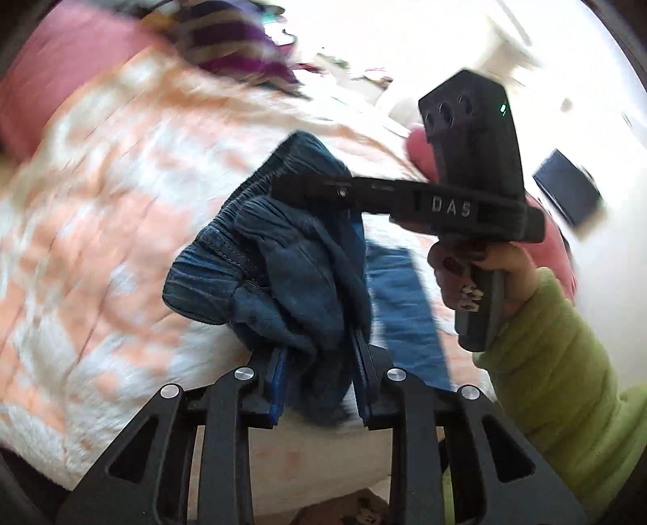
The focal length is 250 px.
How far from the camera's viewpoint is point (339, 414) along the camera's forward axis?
168mm

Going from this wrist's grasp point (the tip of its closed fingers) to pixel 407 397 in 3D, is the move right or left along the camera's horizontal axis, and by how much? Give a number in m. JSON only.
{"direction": "right", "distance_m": 0.027}

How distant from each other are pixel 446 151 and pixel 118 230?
0.272 m

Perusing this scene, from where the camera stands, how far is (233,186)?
0.973ft

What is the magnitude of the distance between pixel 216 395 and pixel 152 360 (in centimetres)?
10.1

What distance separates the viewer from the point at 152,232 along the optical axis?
0.614ft

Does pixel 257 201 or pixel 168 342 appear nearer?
pixel 257 201

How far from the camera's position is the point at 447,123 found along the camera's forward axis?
5.33 inches

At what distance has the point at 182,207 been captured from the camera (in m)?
0.229

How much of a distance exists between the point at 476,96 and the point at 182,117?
0.440m

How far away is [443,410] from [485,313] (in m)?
0.118

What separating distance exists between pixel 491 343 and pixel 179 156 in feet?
1.362

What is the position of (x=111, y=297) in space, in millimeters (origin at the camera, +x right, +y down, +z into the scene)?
(-151, 23, 130)

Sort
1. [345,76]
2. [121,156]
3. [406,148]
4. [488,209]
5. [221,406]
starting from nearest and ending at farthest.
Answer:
1. [221,406]
2. [488,209]
3. [121,156]
4. [406,148]
5. [345,76]

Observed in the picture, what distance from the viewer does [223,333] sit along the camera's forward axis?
0.171 metres

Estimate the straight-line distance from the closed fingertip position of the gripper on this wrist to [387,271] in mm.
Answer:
192

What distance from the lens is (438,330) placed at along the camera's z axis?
30.6 cm

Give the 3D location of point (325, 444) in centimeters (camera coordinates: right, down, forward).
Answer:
(0.3, 13.6, 15.2)

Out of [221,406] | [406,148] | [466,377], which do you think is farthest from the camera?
[406,148]

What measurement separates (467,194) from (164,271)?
211mm

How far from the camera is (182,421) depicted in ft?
0.189

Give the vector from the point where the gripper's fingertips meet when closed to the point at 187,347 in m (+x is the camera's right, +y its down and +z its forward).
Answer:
(-0.093, 0.022, 0.018)

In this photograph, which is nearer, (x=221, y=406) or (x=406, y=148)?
(x=221, y=406)

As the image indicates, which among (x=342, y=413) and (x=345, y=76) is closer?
(x=342, y=413)

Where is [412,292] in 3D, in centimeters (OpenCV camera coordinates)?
(11.9, 3.6, 30.9)

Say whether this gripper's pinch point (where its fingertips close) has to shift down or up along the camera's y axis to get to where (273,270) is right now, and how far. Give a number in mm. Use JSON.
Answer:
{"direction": "up", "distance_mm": 33}

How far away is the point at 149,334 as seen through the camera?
0.137m
